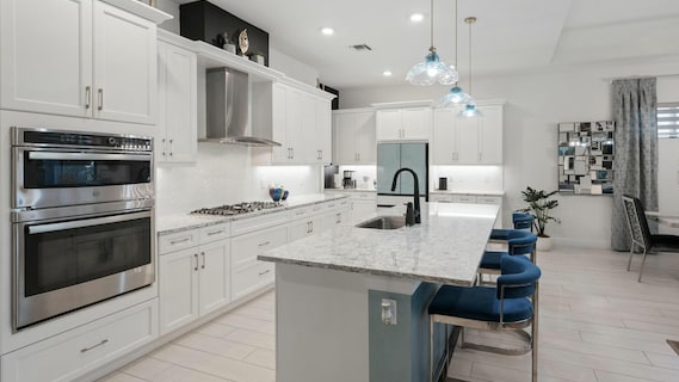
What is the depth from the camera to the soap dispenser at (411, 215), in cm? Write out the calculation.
Opposite edges: (410, 201), (410, 226)
Physical size across the view ≈ 19.0 cm
Size in pixels = 226 - 201 = 25 px
Focal length ≈ 360 px
Depth = focal length × physical size / size in pixels = 360 × 19.0 / 25 = 273.6 cm
